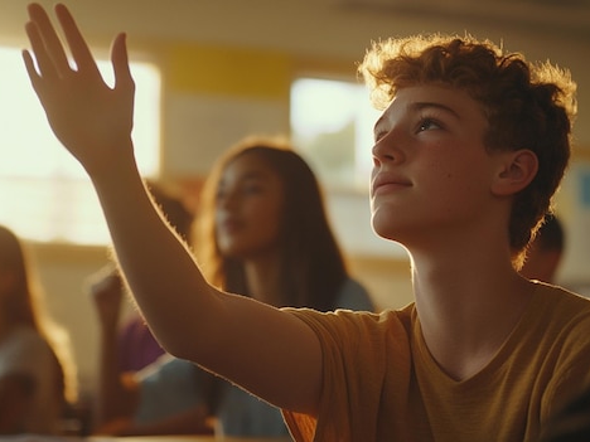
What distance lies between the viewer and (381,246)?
576cm

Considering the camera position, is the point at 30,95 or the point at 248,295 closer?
the point at 248,295

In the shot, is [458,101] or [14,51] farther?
[14,51]

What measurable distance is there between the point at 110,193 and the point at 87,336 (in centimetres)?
415

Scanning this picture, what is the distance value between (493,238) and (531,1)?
4.96 metres

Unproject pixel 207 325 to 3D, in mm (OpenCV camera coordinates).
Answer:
(-93, 111, 1116)

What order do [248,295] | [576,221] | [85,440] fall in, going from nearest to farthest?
[85,440], [248,295], [576,221]

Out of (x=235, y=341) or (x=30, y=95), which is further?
(x=30, y=95)

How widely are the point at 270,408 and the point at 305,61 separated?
355 centimetres

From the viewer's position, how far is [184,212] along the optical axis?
3287 millimetres

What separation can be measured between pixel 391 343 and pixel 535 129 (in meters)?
0.33

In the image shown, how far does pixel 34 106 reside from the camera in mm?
5073

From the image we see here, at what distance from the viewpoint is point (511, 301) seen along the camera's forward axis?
4.09 feet

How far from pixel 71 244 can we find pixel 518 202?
158 inches

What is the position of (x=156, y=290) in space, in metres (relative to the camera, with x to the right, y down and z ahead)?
(-0.14, 0.07, 1.09)

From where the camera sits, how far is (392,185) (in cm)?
124

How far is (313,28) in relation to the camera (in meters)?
5.64

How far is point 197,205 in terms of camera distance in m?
5.18

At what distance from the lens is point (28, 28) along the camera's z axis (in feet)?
3.64

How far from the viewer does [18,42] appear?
508 cm

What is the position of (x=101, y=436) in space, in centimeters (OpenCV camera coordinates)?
(-53, 59, 287)

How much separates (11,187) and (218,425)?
2948 mm

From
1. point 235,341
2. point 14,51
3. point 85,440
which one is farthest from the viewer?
point 14,51
